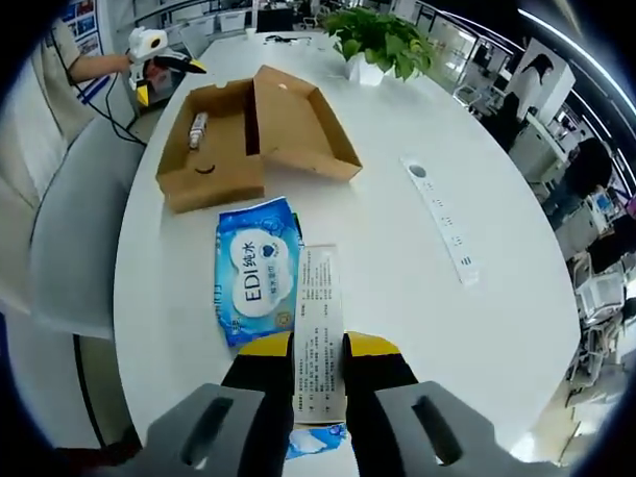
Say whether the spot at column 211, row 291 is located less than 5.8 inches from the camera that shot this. no
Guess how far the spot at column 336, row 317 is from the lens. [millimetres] ~116 millimetres
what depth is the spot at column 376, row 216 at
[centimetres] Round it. ~35 centimetres
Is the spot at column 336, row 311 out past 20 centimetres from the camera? no
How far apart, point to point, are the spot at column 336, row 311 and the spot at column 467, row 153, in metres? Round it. ~0.65 metres
